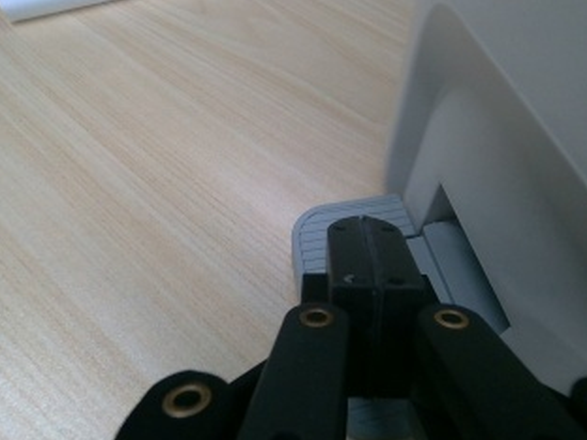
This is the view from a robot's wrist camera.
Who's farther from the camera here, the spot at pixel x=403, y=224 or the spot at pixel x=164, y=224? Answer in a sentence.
For the spot at pixel x=403, y=224 versus the spot at pixel x=164, y=224, the deeper object is the spot at pixel x=164, y=224.
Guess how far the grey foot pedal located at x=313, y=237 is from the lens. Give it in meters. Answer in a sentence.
From where the picture was taken, the grey foot pedal located at x=313, y=237 is about 0.118 meters away.
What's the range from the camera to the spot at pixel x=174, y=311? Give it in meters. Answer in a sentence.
From the lens, the spot at pixel x=174, y=311 is about 0.118 meters away.
